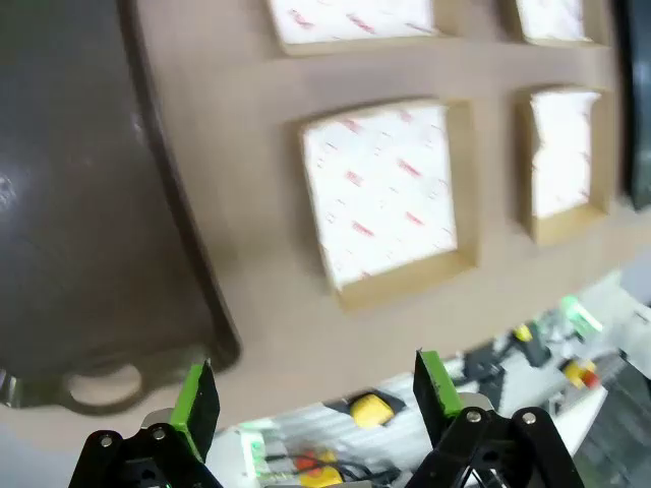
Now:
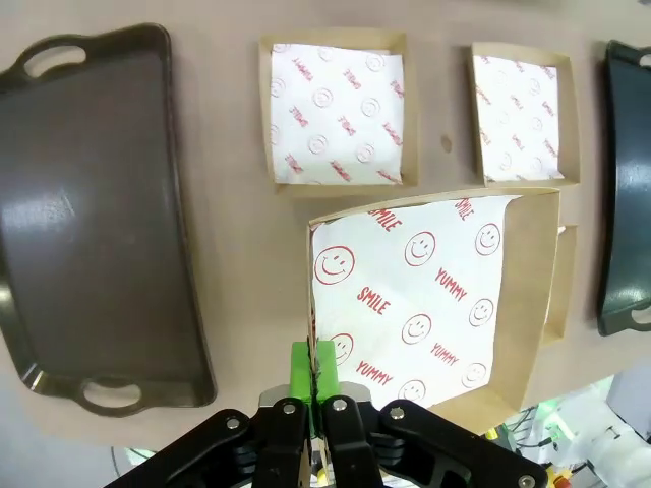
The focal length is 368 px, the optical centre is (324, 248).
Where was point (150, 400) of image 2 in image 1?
[153, 380]
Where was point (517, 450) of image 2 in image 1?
[546, 348]
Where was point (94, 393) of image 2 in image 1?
[82, 389]
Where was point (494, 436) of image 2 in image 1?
[528, 336]
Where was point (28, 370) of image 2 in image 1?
[1, 380]
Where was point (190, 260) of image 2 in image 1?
[176, 173]
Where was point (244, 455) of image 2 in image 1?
on the gripper
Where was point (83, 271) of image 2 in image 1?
[32, 229]
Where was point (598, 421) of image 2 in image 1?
[622, 307]
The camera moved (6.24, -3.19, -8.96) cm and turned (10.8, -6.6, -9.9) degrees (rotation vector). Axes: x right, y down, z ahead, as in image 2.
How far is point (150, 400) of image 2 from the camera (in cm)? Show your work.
Match in image 1: (153, 380)
Lens distortion: too large to triangulate
Depth by eye: about 36.0 cm
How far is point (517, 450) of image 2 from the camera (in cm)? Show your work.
Match in image 1: (546, 348)
Lens distortion: too large to triangulate
Depth by eye: about 62.2 cm
